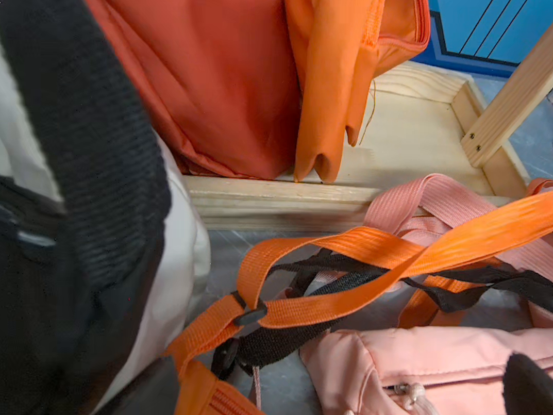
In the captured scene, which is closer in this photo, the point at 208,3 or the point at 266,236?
the point at 208,3

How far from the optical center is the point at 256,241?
0.328 m

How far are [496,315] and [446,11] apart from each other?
46.1 cm

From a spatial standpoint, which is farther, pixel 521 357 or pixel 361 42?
pixel 361 42

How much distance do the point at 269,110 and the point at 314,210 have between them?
0.092 m

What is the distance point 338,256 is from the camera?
237mm

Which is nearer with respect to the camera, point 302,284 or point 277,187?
point 302,284

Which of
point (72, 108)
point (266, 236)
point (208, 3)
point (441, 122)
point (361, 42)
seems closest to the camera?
point (72, 108)

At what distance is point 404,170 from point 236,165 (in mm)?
225

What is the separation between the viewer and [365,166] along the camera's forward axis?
399 millimetres

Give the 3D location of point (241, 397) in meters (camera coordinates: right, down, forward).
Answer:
(-0.015, 0.091, 0.193)

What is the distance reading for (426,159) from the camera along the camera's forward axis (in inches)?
16.83

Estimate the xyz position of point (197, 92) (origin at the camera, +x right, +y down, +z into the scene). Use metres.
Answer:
(-0.047, -0.067, 0.223)

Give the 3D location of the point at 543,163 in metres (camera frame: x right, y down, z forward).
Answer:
(0.426, -0.064, 0.480)

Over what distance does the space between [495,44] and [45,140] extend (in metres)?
0.741

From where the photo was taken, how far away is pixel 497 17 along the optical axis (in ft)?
1.758

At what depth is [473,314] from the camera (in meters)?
0.321

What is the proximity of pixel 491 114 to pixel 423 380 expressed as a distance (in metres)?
0.338

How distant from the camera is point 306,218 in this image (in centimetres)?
32.3

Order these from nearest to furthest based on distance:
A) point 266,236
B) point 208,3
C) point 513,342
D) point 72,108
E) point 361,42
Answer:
point 72,108
point 361,42
point 208,3
point 513,342
point 266,236

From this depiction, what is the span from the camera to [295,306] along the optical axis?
0.686 feet

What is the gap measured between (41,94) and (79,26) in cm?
1.4

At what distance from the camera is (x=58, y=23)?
70 mm
